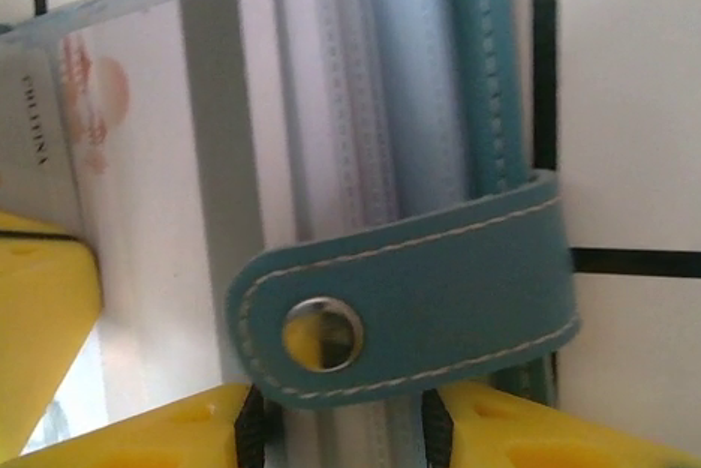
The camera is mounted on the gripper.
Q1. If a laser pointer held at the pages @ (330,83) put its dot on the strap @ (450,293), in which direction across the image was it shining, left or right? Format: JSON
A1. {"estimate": "right"}

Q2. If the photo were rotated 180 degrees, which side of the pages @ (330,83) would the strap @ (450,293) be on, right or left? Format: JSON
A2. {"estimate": "left"}

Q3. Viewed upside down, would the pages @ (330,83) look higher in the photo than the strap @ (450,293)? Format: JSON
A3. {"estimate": "no"}

